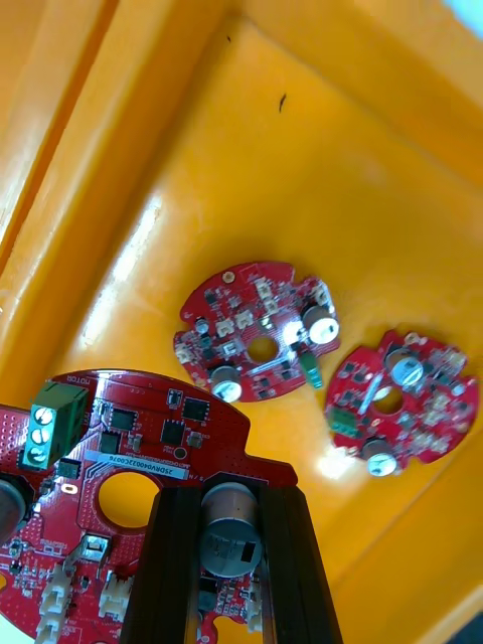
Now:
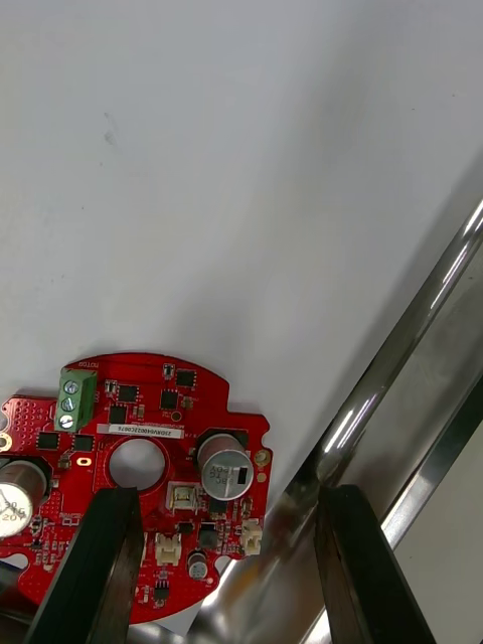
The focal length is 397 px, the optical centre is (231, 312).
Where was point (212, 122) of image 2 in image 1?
out of view
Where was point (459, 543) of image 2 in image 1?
out of view
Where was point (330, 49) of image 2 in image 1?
out of view
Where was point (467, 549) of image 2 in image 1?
out of view
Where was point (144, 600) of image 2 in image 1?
out of view
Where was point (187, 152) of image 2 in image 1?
out of view
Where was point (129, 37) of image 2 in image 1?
out of view
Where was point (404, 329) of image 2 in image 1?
out of view
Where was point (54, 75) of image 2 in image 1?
out of view
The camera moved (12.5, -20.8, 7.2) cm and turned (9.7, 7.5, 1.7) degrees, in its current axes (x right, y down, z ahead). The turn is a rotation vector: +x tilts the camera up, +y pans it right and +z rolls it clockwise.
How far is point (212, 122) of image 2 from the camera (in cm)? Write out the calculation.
Match in image 1: out of view, so can't triangulate
Estimated depth ≈ 12.1 cm
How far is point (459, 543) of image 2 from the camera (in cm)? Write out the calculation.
Match in image 1: out of view, so can't triangulate
Estimated depth ≈ 17.0 cm
